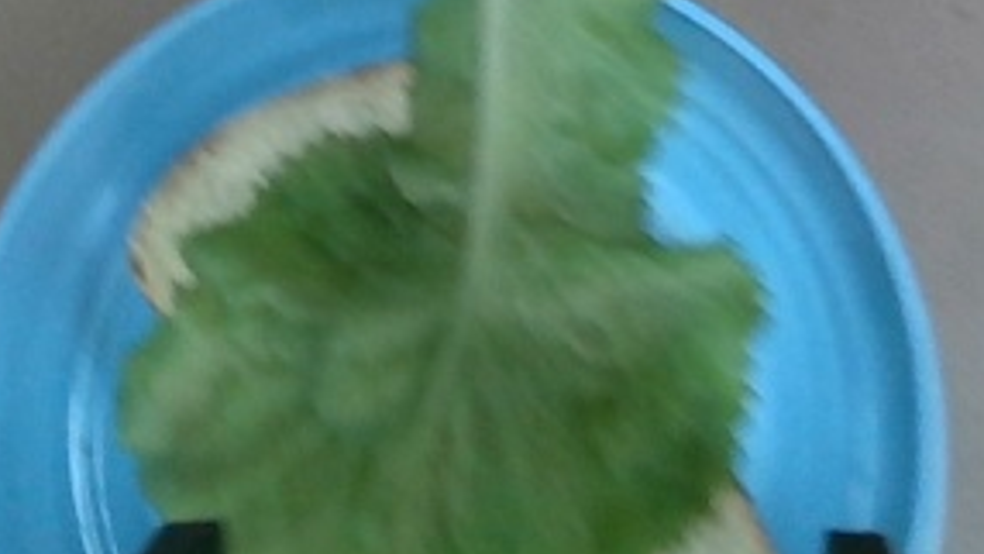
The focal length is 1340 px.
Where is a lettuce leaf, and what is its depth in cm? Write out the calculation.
Location: (448, 397)
Opposite edges: (287, 169), (730, 472)
Span in the image = √((730 - 287)² + (472 - 169)²) = 537 px
True span ≈ 10.6 cm
Distance = focal length × true span / span in the image = 1340 × 10.6 / 537 = 26.5 cm
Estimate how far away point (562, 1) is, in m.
0.249
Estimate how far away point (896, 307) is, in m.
0.256
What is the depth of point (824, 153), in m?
0.260
